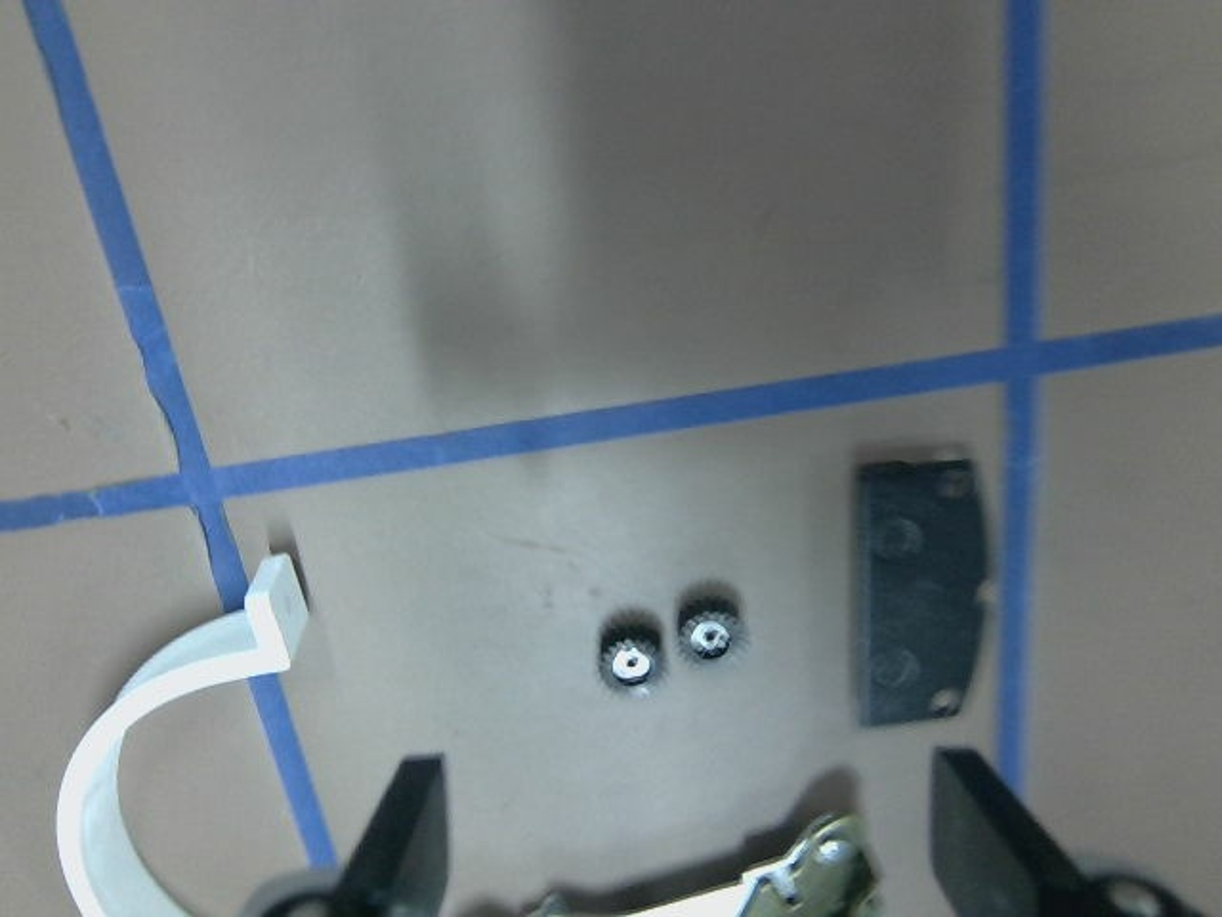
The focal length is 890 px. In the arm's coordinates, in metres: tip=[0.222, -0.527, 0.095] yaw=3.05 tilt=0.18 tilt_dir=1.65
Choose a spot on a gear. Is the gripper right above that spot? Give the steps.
Gear: pixel (711, 625)
Spot straight below the gripper: (646, 538)
Error right in the image ≈ 0.020 m
Error up in the image ≈ -0.029 m
Image right, in the arm's axes = (cos(yaw), sin(yaw)) = (cos(3.05), sin(3.05)) = (-0.996, 0.091)
Image up, in the arm's axes = (-sin(yaw), cos(yaw)) = (-0.091, -0.996)
Move = error right × image right + error up × image up = 0.020 × (-0.996, 0.091) + (-0.029) × (-0.091, -0.996) = (-0.017, 0.031) m
New position = tip + move = (0.222, -0.527) + (-0.017, 0.031) = (0.205, -0.496) m
Length of the move = √((-0.017)² + 0.031²) = 0.035 m
Lined up (within 0.02 m)? 0.035 ≥ 0.02, so no
